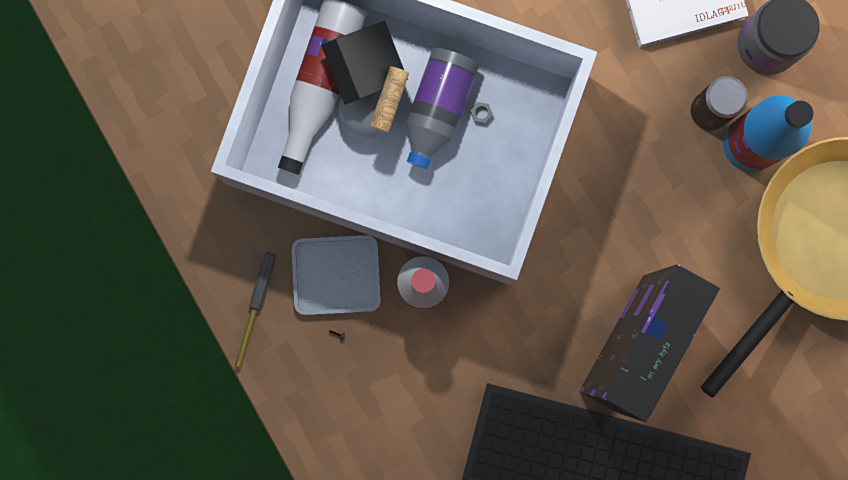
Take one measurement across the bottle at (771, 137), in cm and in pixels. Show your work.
Actual size ≈ 7.2 cm
Edge pixels: (755, 106), (783, 158)
Size in pixels = √((783 - 755)² + (158 - 106)²) = 59 px
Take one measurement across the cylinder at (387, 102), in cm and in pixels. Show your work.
Actual size ≈ 8.0 cm
Edge pixels: (379, 128), (400, 69)
Size in pixels = √((400 - 379)² + (128 - 69)²) = 63 px
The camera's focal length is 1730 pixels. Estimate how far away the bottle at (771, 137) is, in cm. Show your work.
Depth = focal length × actual size / size in pixels = 1730 × 7.2 / 59 = 211.1 cm
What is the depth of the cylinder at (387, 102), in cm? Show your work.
Depth = focal length × actual size / size in pixels = 1730 × 8.0 / 63 = 219.7 cm
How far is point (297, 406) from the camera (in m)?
2.284
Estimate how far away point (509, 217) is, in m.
2.296
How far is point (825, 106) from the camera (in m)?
2.309
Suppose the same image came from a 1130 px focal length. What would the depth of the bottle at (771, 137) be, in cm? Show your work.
Depth = focal length × actual size / size in pixels = 1130 × 7.2 / 59 = 137.9 cm
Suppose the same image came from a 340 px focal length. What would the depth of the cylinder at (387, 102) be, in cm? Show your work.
Depth = focal length × actual size / size in pixels = 340 × 8.0 / 63 = 43.2 cm
